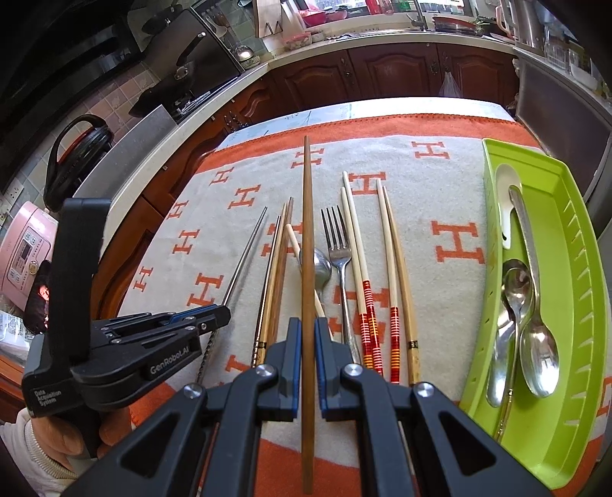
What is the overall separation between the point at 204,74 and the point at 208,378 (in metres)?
1.171

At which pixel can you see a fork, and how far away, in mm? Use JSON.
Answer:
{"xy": [339, 245], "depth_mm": 217}

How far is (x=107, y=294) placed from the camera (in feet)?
1.172

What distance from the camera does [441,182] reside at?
214 mm

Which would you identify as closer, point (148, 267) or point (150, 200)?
point (148, 267)

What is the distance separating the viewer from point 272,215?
276 mm

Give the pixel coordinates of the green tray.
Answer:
(574, 268)

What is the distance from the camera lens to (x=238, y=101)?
64.8cm

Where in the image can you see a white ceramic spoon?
[507, 199]

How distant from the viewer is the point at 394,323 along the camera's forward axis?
6.22 inches

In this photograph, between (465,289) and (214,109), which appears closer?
(465,289)

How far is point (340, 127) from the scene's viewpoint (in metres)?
0.342

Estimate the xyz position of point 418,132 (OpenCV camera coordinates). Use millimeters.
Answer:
(163, -193, 274)

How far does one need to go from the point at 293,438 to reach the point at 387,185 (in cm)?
25.9

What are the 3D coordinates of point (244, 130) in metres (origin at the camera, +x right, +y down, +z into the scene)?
(-0.157, -0.336, 0.508)

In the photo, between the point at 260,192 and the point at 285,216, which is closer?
the point at 285,216

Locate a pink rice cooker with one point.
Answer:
(23,252)

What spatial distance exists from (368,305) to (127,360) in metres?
0.163

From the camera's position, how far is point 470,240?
171 millimetres

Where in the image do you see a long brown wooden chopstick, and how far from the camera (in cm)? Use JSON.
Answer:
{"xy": [307, 229], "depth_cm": 14.7}

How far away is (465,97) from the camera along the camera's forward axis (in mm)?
608

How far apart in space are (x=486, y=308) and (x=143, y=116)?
1.068 m
